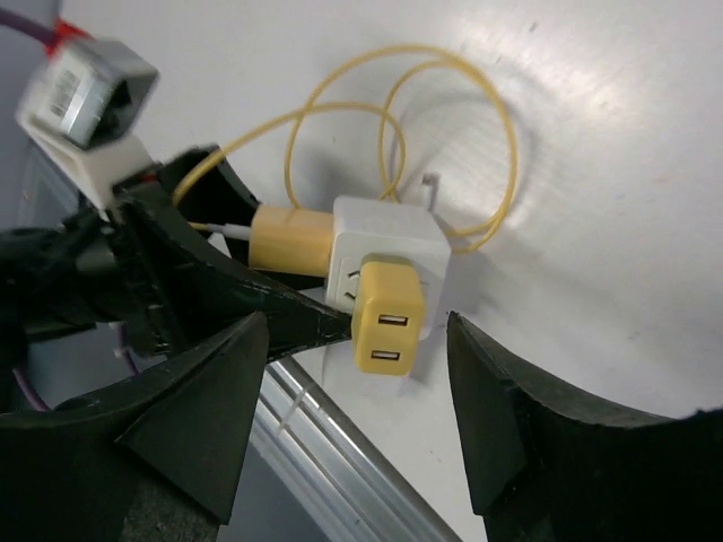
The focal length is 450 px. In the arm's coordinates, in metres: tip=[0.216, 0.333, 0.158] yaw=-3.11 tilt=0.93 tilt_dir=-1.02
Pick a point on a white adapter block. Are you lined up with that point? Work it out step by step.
White adapter block: pixel (369, 226)
Spot straight below the gripper: (414, 304)
Error right in the image ≈ -0.038 m
Error up in the image ≈ 0.032 m
Image right, in the arm's axes = (cos(yaw), sin(yaw)) = (cos(-3.11), sin(-3.11)) = (-1.000, -0.032)
Image up, in the arm's axes = (-sin(yaw), cos(yaw)) = (0.032, -1.000)
Move = error right × image right + error up × image up = -0.038 × (-1.000, -0.032) + 0.032 × (0.032, -1.000) = (0.039, -0.031) m
Target = tip + move = (0.216, 0.333) + (0.039, -0.031) = (0.255, 0.302) m
Length of the move = √(0.039² + (-0.031)²) = 0.050 m
Lined up (within 0.02 m)? 0.050 ≥ 0.02, so no
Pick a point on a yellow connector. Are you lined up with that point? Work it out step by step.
Yellow connector: pixel (388, 318)
Spot straight below the gripper: (414, 304)
Error right in the image ≈ -0.011 m
Error up in the image ≈ -0.007 m
Image right, in the arm's axes = (cos(yaw), sin(yaw)) = (cos(-3.11), sin(-3.11)) = (-1.000, -0.032)
Image up, in the arm's axes = (-sin(yaw), cos(yaw)) = (0.032, -1.000)
Move = error right × image right + error up × image up = -0.011 × (-1.000, -0.032) + (-0.007) × (0.032, -1.000) = (0.011, 0.007) m
Target = tip + move = (0.216, 0.333) + (0.011, 0.007) = (0.227, 0.340) m
Length of the move = √(0.011² + 0.007²) = 0.013 m
Lined up (within 0.02 m)? 0.013 < 0.02, so yes
